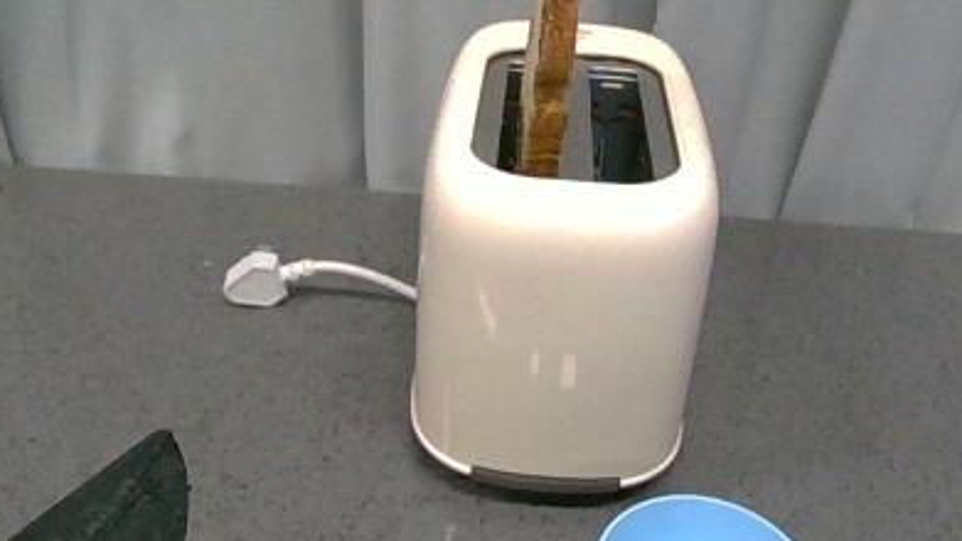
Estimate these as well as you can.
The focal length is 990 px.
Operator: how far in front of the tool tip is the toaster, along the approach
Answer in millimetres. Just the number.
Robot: 276
